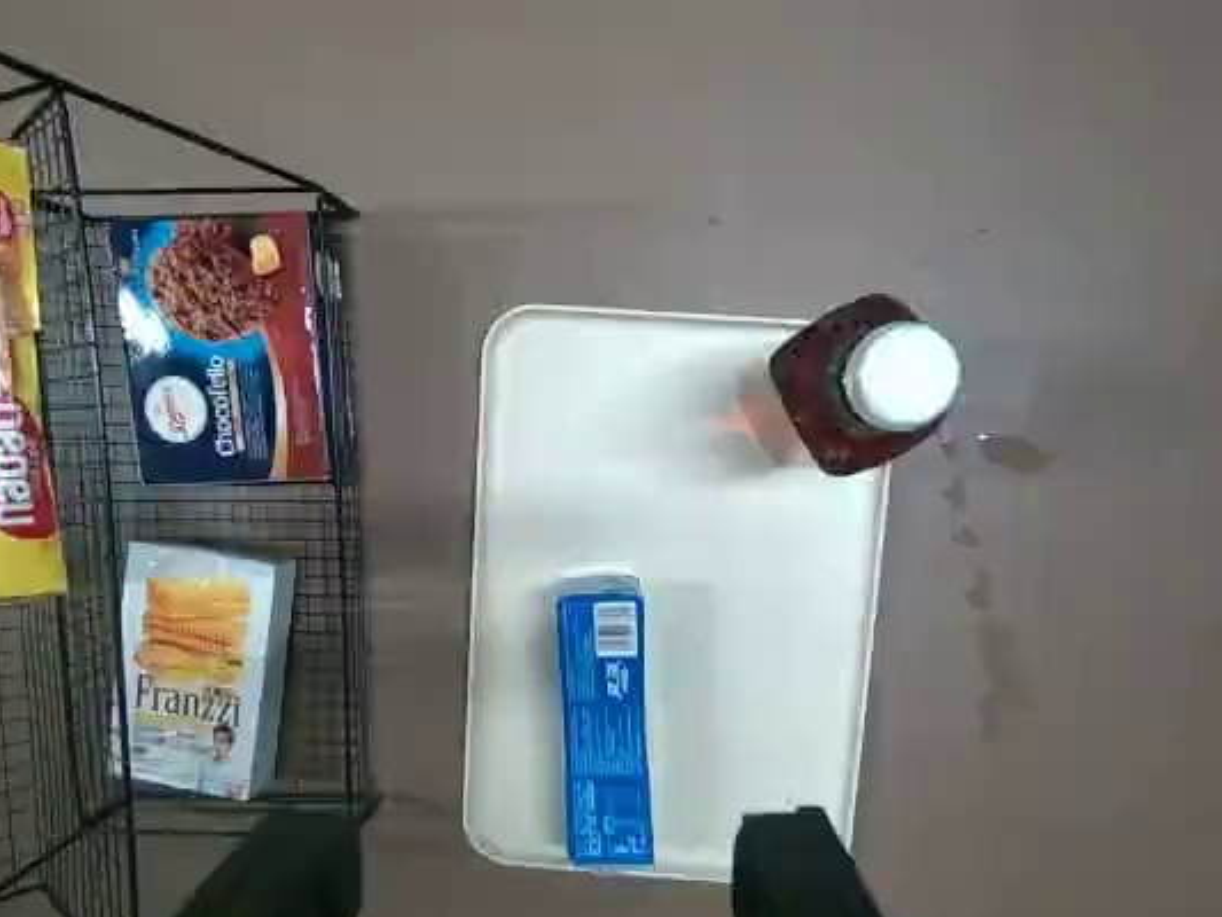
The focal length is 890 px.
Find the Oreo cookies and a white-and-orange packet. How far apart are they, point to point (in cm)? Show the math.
Oreo cookies: pixel (601, 725), depth ≈ 54.7 cm
White-and-orange packet: pixel (198, 668), depth ≈ 56.0 cm
Difference across the image ≈ 25.8 cm
Depth difference = 56.0 - 54.7 = 1.3 cm
Total distance = √(difference across the image² + depth difference²) = √(25.8² + 1.3²) = 25.8 cm
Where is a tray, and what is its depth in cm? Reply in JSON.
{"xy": [737, 679], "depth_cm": 59.6}
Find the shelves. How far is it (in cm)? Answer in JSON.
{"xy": [1, 750], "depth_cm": 62.5}
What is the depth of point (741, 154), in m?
0.56
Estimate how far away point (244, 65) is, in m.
0.56
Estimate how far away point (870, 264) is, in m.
0.56
